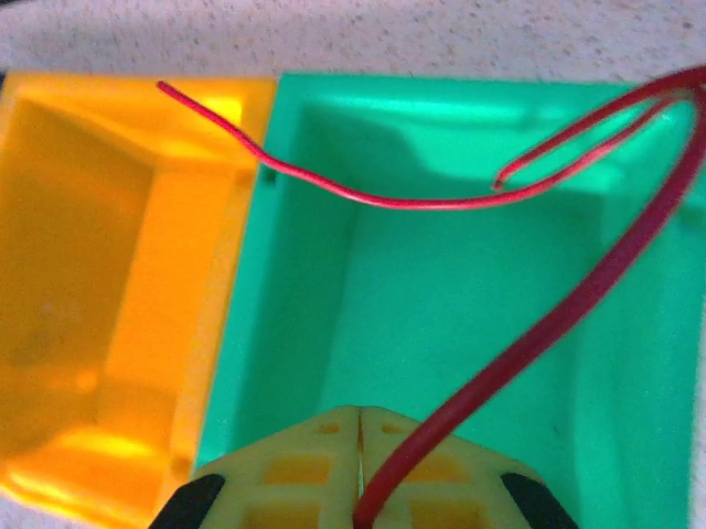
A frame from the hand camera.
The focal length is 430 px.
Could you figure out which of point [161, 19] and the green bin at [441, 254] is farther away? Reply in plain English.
Point [161, 19] is further.
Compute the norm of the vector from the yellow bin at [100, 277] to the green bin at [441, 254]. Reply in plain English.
I get 16.7 cm.
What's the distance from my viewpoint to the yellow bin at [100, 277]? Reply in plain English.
I'd say 21.4 cm.
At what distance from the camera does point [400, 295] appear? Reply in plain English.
I'd say 19.1 cm.
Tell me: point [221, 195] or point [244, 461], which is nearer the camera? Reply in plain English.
I'd say point [244, 461].
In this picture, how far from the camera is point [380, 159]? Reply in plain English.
I'd estimate 16.5 cm.
